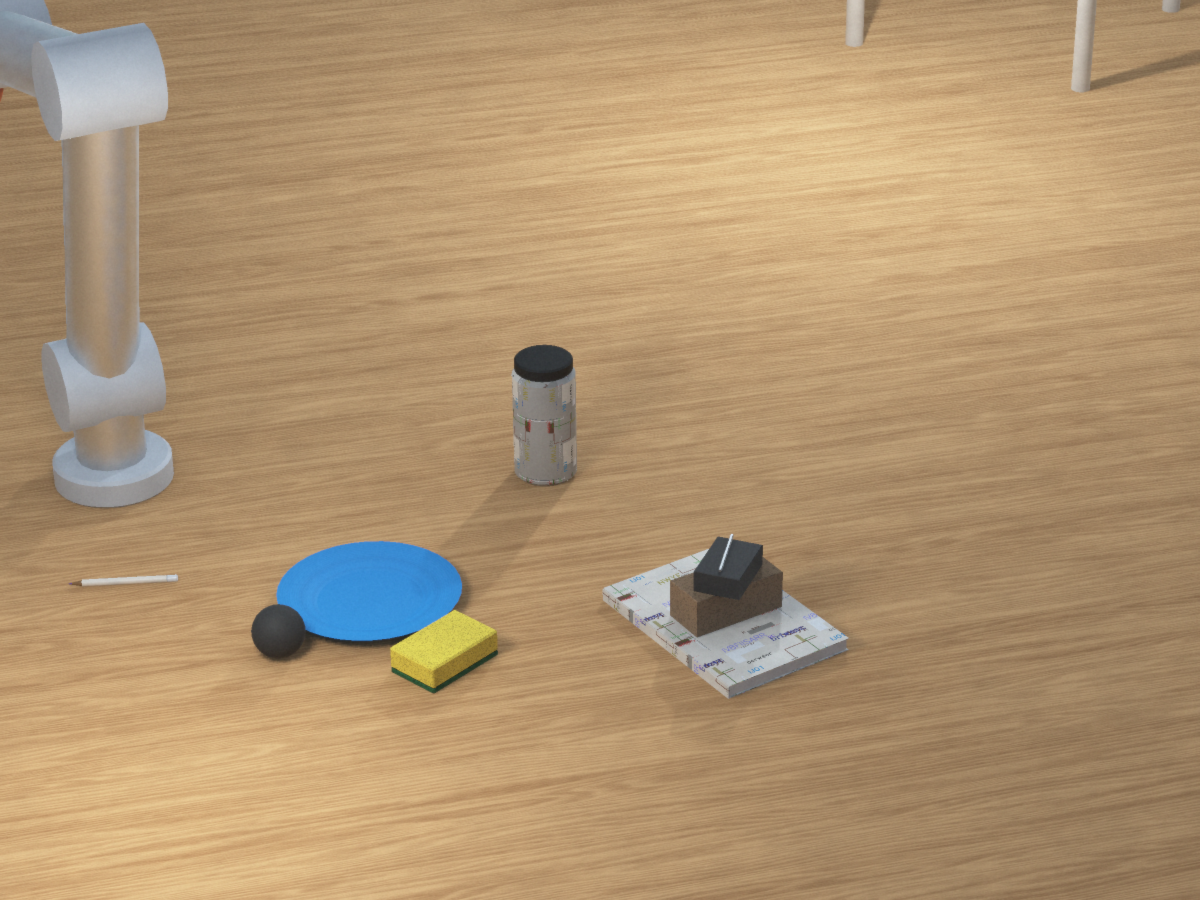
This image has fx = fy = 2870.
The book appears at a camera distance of 300 cm.
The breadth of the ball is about 6 cm.
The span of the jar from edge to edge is 7 cm.
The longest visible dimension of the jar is 16 cm.
